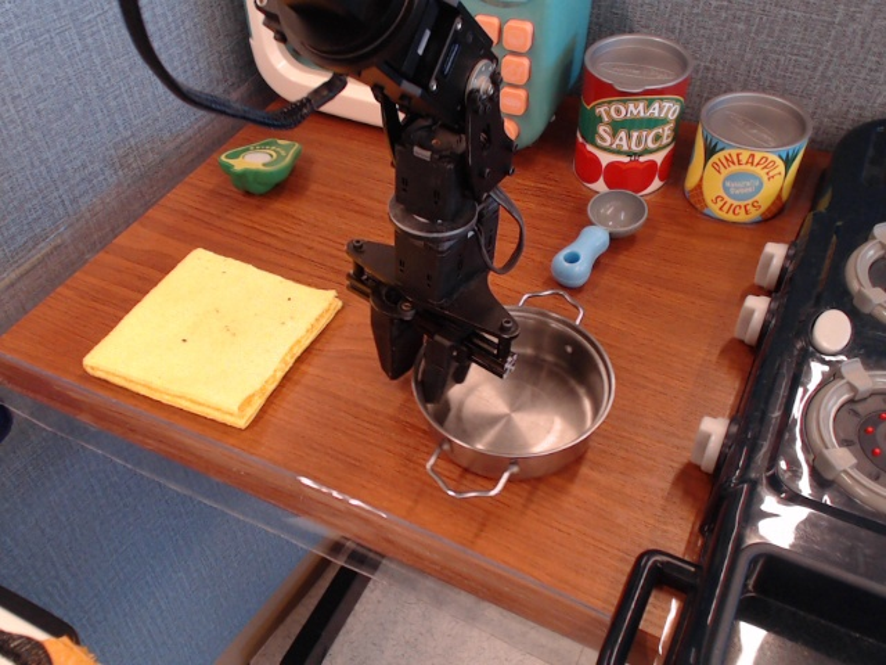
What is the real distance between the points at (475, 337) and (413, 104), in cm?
12.6
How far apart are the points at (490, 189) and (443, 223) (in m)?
0.026
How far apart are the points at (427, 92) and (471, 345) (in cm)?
14.1
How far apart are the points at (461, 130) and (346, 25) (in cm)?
11.8
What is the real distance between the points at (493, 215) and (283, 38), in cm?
13.9
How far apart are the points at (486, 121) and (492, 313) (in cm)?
9.4
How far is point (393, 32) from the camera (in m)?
0.254
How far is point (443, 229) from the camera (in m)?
0.363
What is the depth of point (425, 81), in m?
0.297
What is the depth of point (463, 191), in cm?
36.2
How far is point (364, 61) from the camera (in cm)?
25.9
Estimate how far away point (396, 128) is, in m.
0.359
